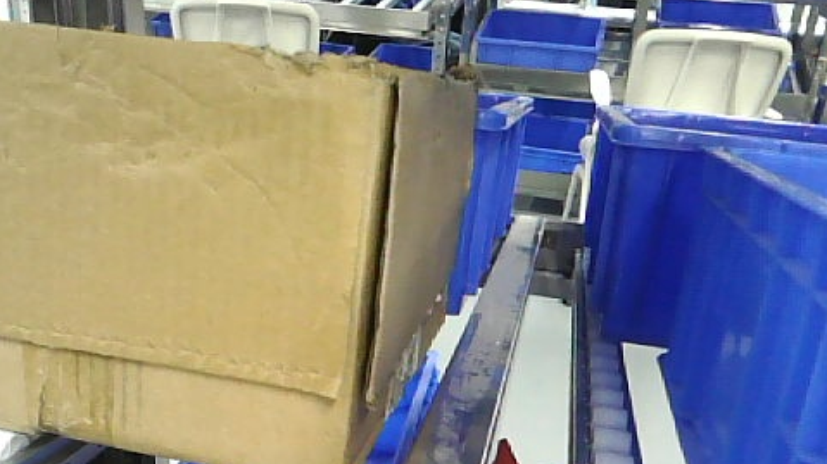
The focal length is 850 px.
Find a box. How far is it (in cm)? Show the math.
Position in the image: (151, 245)
Opposite edges: (105, 442), (150, 38)
Size in the image = sqrt((150 - 105)**2 + (442 - 38)**2) = 406 px
True size ~ 19.4 cm
Depth = focal length * true size / size in the image = 850 * 19.4 / 406 = 40.6 cm
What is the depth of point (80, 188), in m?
0.38
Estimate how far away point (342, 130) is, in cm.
34.9
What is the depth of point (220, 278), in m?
0.38
